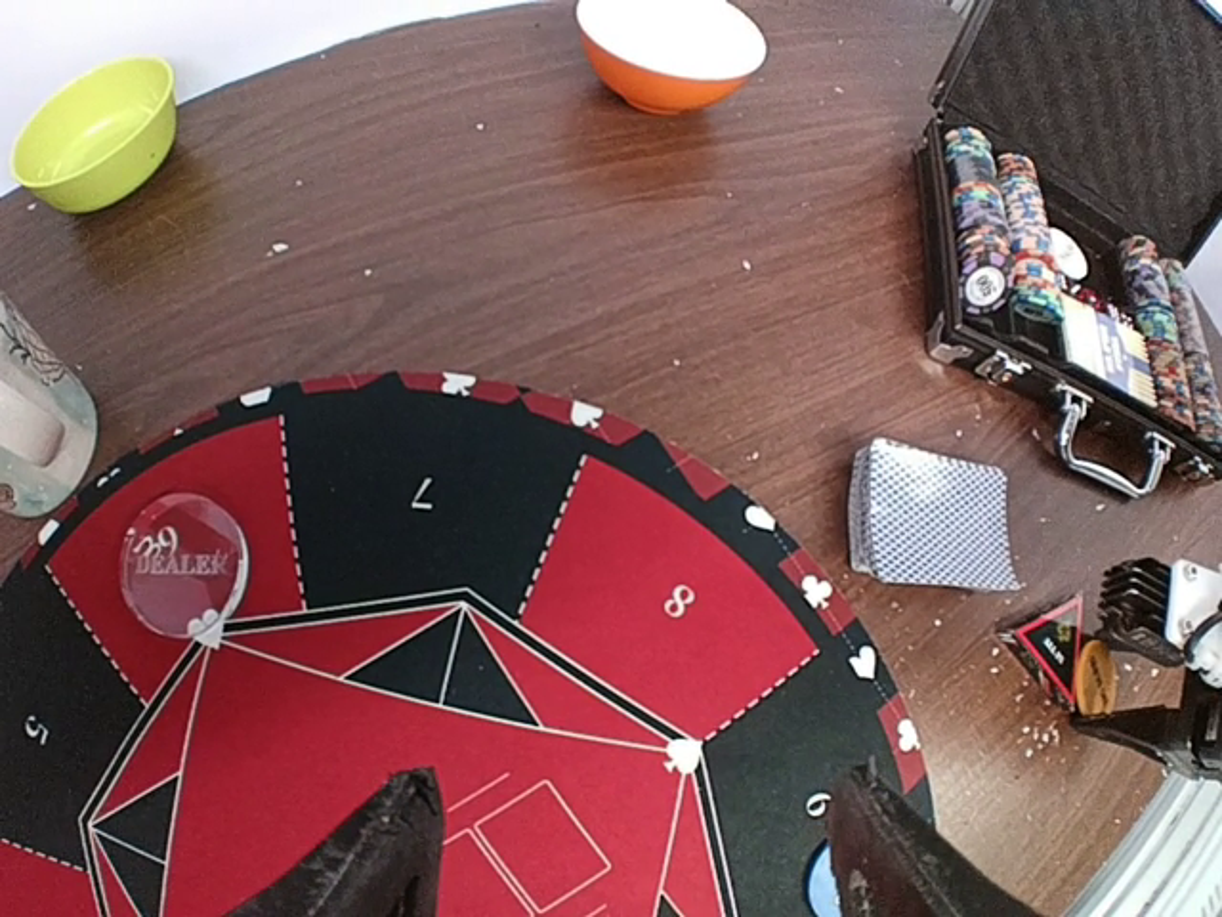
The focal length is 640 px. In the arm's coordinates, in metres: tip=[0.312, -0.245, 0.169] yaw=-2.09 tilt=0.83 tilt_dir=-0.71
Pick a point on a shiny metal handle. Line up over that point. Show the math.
Shiny metal handle: pixel (1075, 402)
Where the gripper would land: (562, 754)
Offset right in the image ≈ 0.300 m
Offset up in the image ≈ 0.177 m
Image right, in the arm's axes = (cos(yaw), sin(yaw)) = (cos(-2.09), sin(-2.09)) = (-0.496, -0.868)
Image up, in the arm's axes = (-sin(yaw), cos(yaw)) = (0.868, -0.496)
Move = offset right * image right + offset up * image up = 0.300 * (-0.496, -0.868) + 0.177 * (0.868, -0.496) = (0.005, -0.348) m
Target = tip + move = (0.312, -0.245) + (0.005, -0.348) = (0.317, -0.593) m
Length of the move = sqrt(0.005^2 + (-0.348)^2) = 0.348 m
Already lined up (within 0.02 m)? 0.348 >= 0.02, so no
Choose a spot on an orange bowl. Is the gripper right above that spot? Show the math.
Orange bowl: pixel (669, 46)
Where the gripper would land: (562, 754)
Offset right in the image ≈ 0.047 m
Offset up in the image ≈ 0.413 m
Image right, in the arm's axes = (cos(yaw), sin(yaw)) = (cos(-2.09), sin(-2.09)) = (-0.496, -0.868)
Image up, in the arm's axes = (-sin(yaw), cos(yaw)) = (0.868, -0.496)
Move = offset right * image right + offset up * image up = 0.047 * (-0.496, -0.868) + 0.413 * (0.868, -0.496) = (0.335, -0.246) m
Target = tip + move = (0.312, -0.245) + (0.335, -0.246) = (0.647, -0.491) m
Length of the move = sqrt(0.335^2 + (-0.246)^2) = 0.416 m
Lined up (within 0.02 m)? 0.416 >= 0.02, so no
